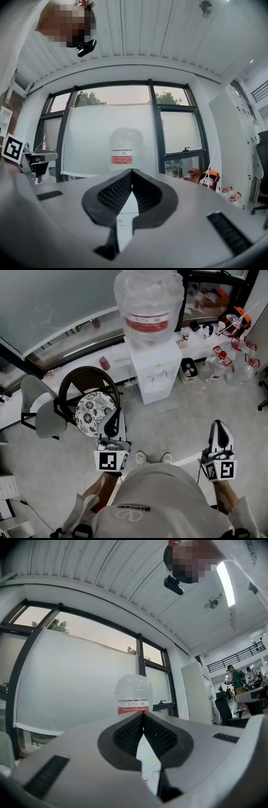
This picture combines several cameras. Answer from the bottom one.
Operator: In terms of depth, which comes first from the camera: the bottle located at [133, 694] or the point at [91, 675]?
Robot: the bottle located at [133, 694]
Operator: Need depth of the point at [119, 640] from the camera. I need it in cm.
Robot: about 138.8 centimetres
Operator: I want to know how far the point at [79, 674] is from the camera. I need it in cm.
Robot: about 85.6 centimetres
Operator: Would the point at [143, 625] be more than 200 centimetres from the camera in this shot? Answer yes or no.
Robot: no
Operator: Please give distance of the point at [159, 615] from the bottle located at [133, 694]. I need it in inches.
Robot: about 70.8 inches
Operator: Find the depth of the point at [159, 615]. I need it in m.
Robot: about 1.436 metres
